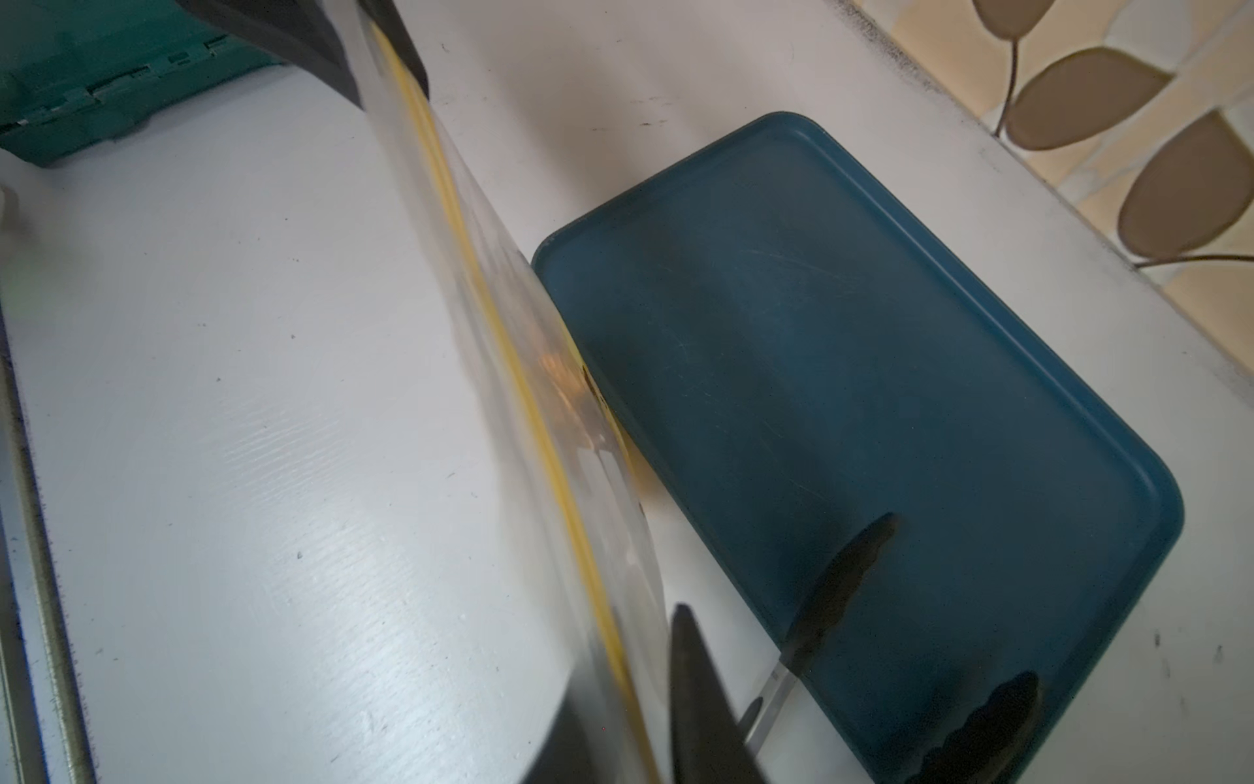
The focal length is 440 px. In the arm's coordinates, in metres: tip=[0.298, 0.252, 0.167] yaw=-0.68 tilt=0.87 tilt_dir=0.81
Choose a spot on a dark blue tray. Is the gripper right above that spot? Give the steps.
Dark blue tray: pixel (825, 382)
Going straight down, the gripper lands at: (607, 606)
Offset right in the picture ≈ 0.138 m
Offset up in the picture ≈ 0.127 m
Picture right, in the arm's axes = (cos(yaw), sin(yaw)) = (cos(-0.68), sin(-0.68)) = (0.778, -0.629)
Picture up, in the arm's axes = (-sin(yaw), cos(yaw)) = (0.629, 0.778)
Move = offset right × picture right + offset up × picture up = 0.138 × (0.778, -0.629) + 0.127 × (0.629, 0.778) = (0.187, 0.012) m
Goal = tip + move = (0.298, 0.252) + (0.187, 0.012) = (0.485, 0.264) m
Length of the move = √(0.187² + 0.012²) = 0.187 m
Lined up (within 0.02 m)? 0.187 ≥ 0.02, so no
